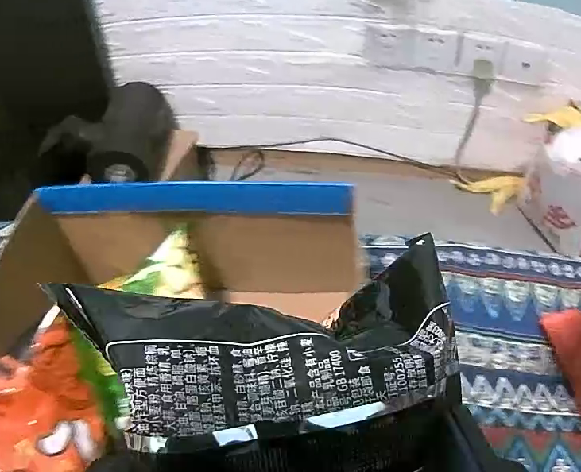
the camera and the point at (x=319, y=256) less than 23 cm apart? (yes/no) no
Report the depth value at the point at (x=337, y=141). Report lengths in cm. ~99.4 cm
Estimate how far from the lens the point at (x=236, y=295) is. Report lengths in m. ~0.376 m
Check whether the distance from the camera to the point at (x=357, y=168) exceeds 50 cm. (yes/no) yes
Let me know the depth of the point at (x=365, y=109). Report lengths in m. ~0.925 m
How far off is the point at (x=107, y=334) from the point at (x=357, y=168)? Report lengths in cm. ~95.7 cm
